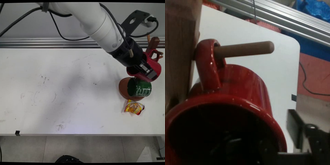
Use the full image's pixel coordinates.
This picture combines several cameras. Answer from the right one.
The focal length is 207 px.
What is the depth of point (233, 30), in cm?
58.0
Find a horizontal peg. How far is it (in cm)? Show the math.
Location: (243, 49)
Edge pixels: (214, 54), (274, 47)
Apparent span = √((274 − 214)² + (54 − 47)²) = 60 px
True span ≈ 4.6 cm
Depth = focal length × true span / apparent span = 207 × 4.6 / 60 = 15.9 cm
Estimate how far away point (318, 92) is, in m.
1.198
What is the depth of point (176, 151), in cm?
17.8
